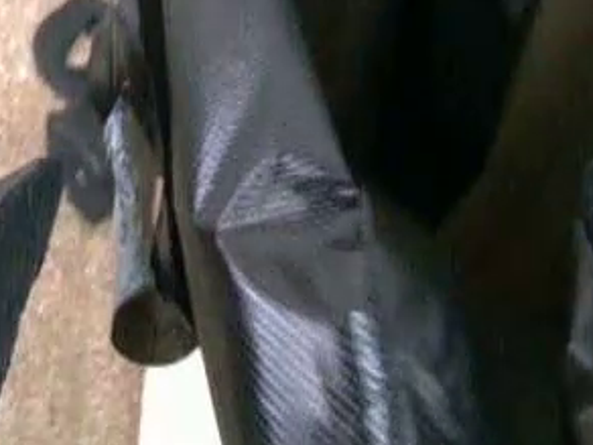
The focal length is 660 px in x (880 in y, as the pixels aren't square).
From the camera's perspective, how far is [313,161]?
0.102 metres

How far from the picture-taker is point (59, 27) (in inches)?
16.42

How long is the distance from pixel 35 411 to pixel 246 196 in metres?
0.287

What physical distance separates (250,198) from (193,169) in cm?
1.2

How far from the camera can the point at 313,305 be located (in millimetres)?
96

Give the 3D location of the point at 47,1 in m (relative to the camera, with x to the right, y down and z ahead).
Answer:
(-0.164, -0.109, 0.420)

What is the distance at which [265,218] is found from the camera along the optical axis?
0.102m

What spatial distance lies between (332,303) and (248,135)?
26mm

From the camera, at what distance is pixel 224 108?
110 millimetres

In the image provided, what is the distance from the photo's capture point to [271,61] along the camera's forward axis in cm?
11.0

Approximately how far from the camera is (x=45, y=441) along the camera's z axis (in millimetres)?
344

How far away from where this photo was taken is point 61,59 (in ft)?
1.349

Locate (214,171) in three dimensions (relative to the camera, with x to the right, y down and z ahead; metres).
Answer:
(-0.013, -0.006, 0.107)

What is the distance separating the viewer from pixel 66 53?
41.3 centimetres

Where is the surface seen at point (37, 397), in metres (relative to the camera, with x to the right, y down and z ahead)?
(-0.139, 0.070, 0.350)
